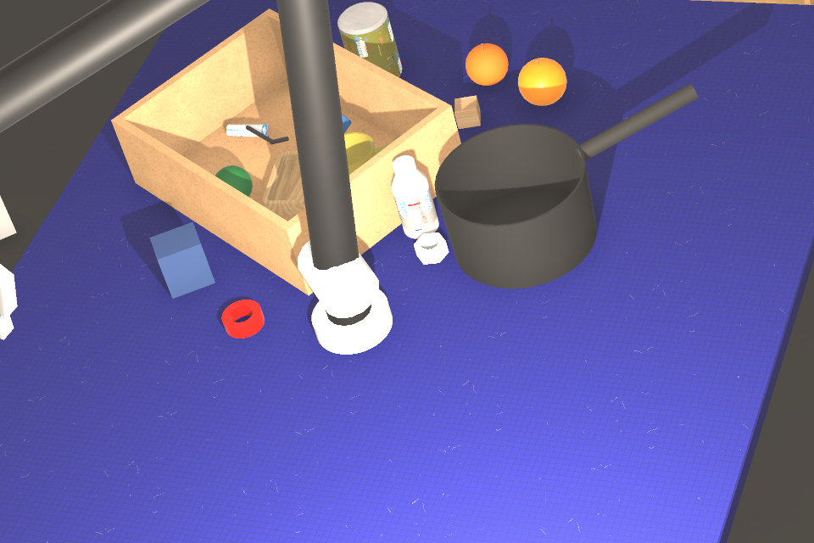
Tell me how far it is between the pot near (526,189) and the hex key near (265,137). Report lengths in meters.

Estimated: 0.41 m.

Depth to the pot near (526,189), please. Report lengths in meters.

3.14 m, roughly.

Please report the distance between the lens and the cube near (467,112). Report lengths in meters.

About 3.25 m.

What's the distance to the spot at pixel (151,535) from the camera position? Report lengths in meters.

2.83 m, roughly.

